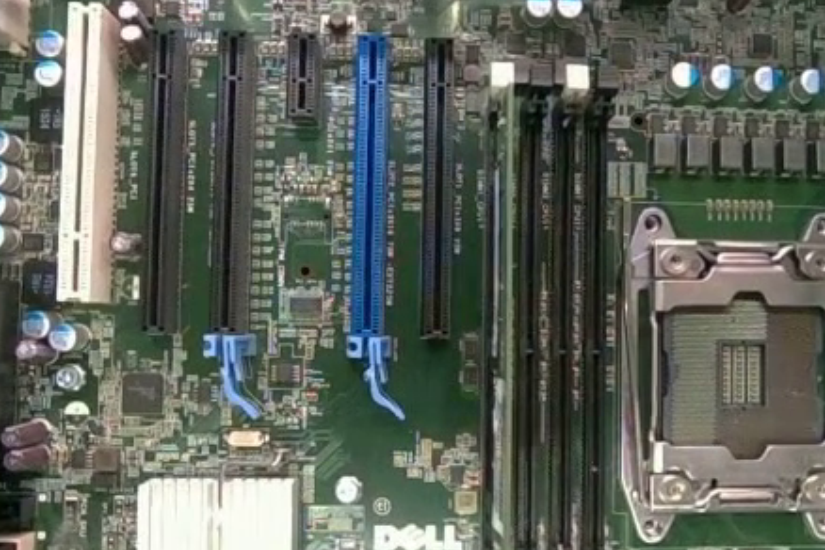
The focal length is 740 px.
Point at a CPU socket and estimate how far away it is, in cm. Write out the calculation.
Pixel: (741, 394)
Edge pixels: (747, 243), (747, 511)
Apparent span = 511 − 243 = 268 px
Real span ≈ 8.3 cm
Depth = focal length × real span / apparent span = 740 × 8.3 / 268 = 22.9 cm
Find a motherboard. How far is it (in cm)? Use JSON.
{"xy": [428, 243], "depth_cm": 22.8}
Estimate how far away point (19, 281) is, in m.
0.221
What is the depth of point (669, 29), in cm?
23.8
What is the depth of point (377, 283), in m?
0.223
